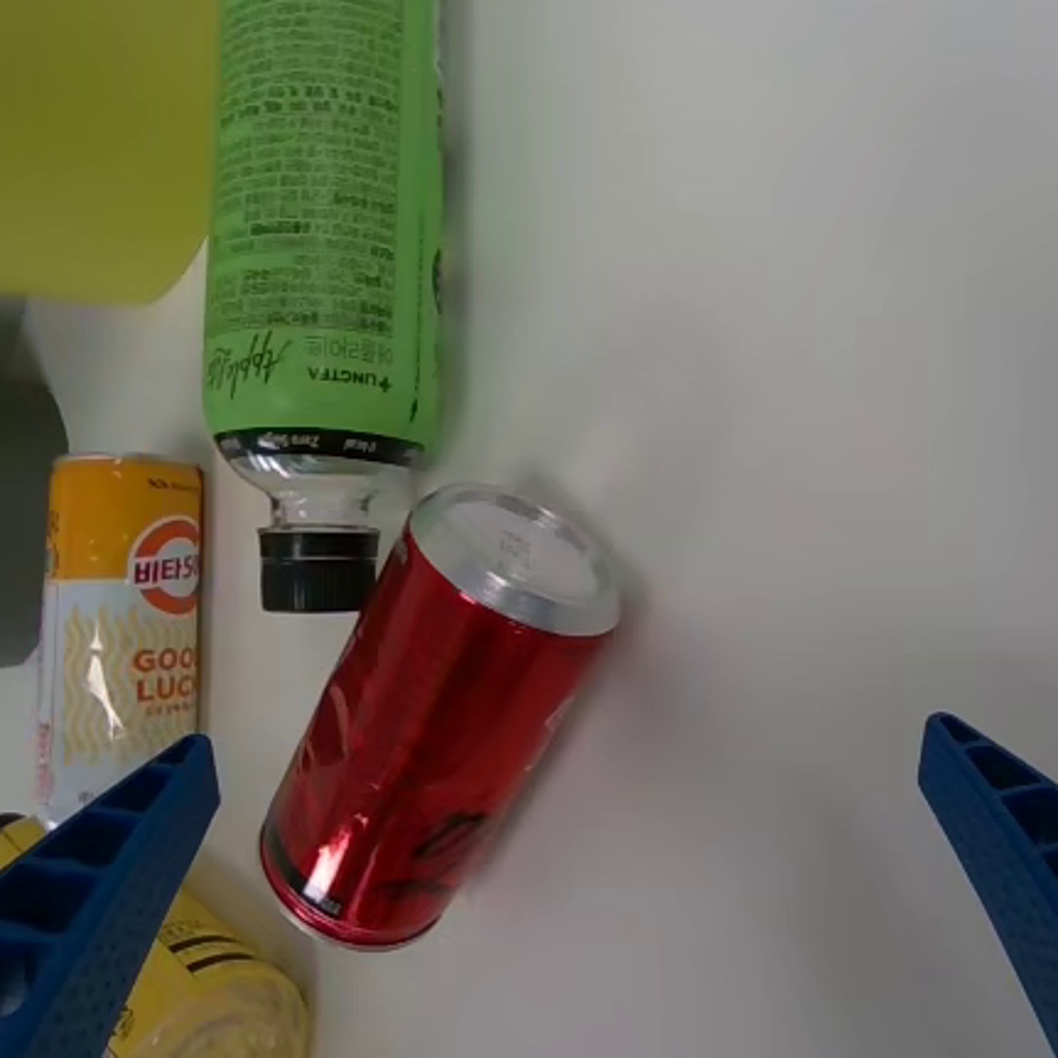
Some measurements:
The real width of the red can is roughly 5cm.
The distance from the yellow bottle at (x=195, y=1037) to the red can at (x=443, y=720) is 15cm.
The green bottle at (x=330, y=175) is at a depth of 24cm.
